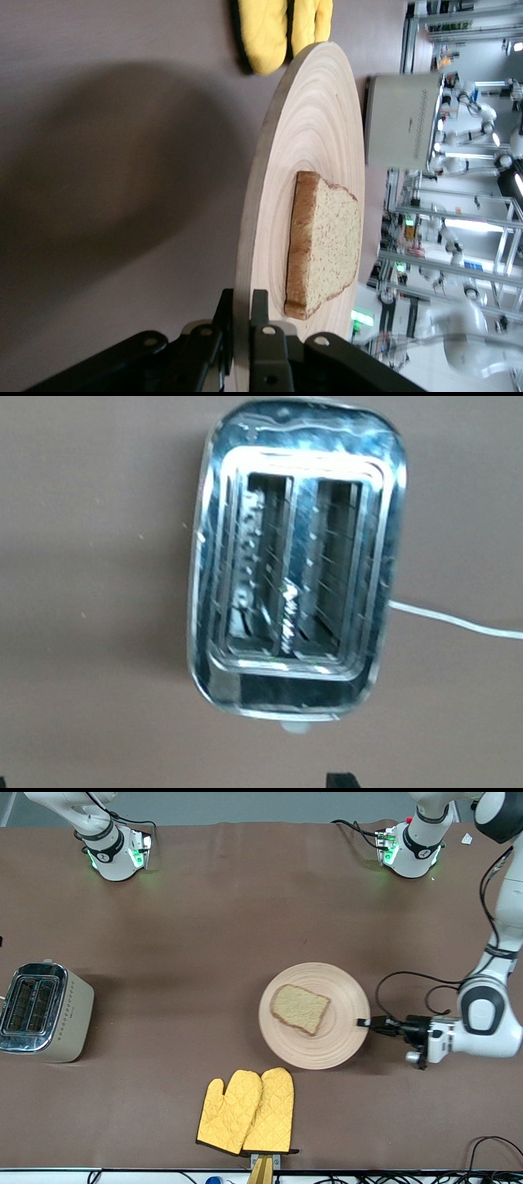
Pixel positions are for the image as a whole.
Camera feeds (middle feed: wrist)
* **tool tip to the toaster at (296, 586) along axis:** 25.4 centimeters
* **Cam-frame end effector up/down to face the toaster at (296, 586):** up
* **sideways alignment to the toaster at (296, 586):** right by 8.5 centimeters
